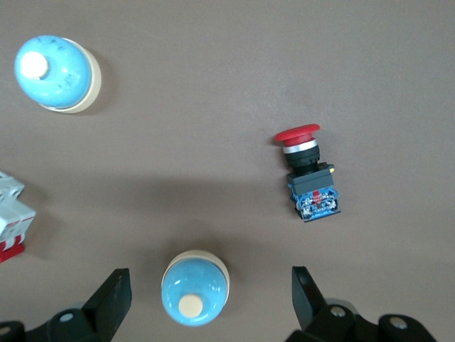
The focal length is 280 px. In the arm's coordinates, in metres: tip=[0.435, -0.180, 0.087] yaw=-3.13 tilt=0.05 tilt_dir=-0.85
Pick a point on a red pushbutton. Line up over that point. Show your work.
Red pushbutton: at (296, 135)
Going straight down, the gripper lands at: (220, 227)
Error right in the picture ≈ 0.063 m
Error up in the picture ≈ 0.083 m
Picture right, in the arm's axes = (cos(yaw), sin(yaw)) = (cos(-3.13), sin(-3.13)) = (-1.000, -0.012)
Picture up, in the arm's axes = (-sin(yaw), cos(yaw)) = (0.012, -1.000)
Move = error right × picture right + error up × picture up = 0.063 × (-1.000, -0.012) + 0.083 × (0.012, -1.000) = (-0.062, -0.084) m
New position = tip + move = (0.435, -0.180) + (-0.062, -0.084) = (0.373, -0.264) m
Length of the move = √((-0.062)² + (-0.084)²) = 0.104 m
Lined up already (within 0.02 m)? 0.104 ≥ 0.02, so no
